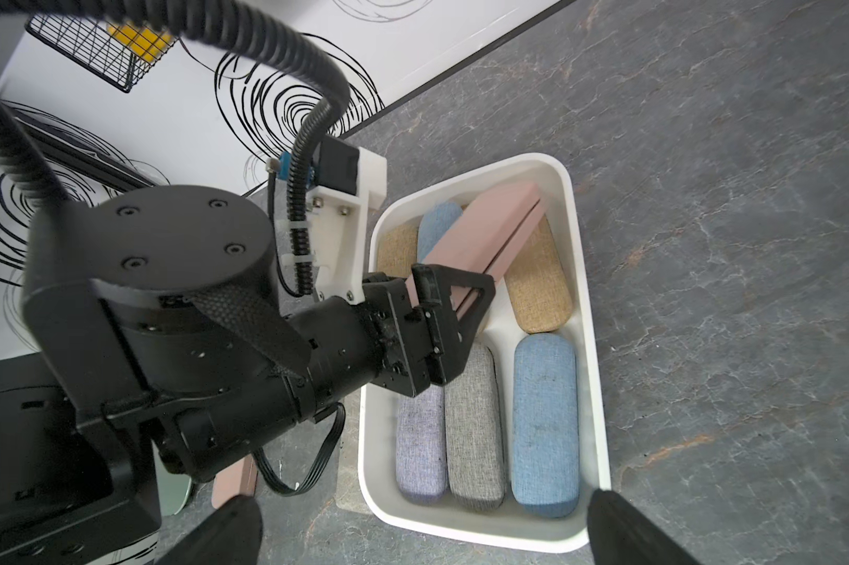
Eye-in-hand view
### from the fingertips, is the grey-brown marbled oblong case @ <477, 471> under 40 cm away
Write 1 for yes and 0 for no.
1

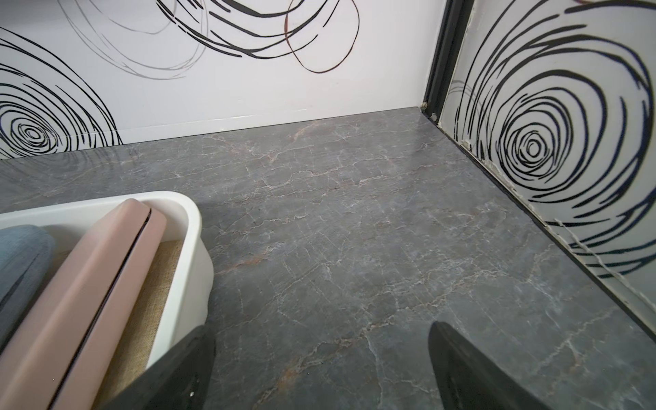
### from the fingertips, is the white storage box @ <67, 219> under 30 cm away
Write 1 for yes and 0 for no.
1

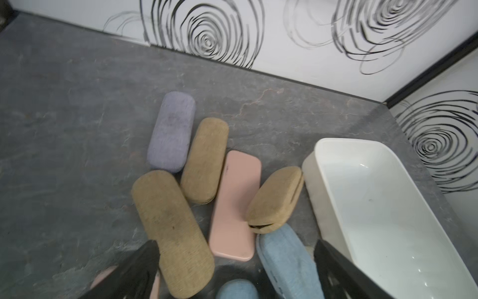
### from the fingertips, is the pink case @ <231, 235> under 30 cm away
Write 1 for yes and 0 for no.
1

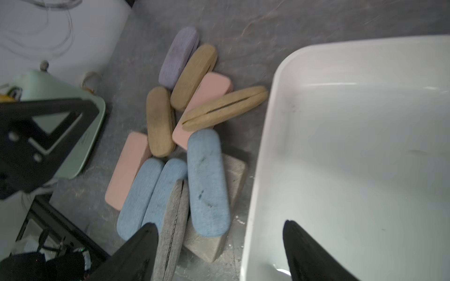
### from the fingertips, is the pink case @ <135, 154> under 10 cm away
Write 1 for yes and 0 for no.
0

